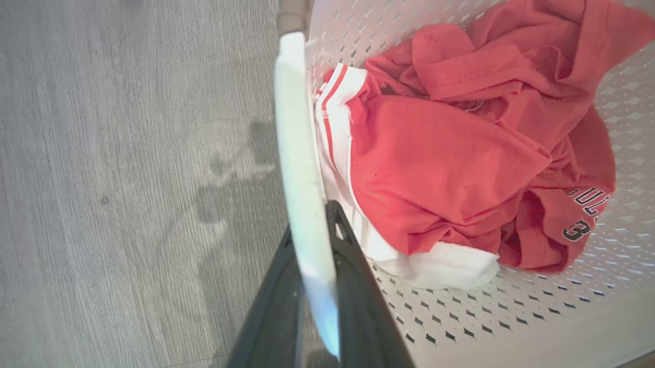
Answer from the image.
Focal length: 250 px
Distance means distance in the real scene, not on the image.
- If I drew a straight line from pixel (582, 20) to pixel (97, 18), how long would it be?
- 19.0 inches
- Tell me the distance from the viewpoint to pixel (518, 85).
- 6.5 inches
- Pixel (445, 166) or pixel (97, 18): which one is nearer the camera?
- Pixel (445, 166)
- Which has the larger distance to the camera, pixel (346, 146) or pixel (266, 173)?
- Pixel (266, 173)
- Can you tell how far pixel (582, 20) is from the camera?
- 6.0 inches
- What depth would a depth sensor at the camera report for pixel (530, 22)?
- 6.6 inches
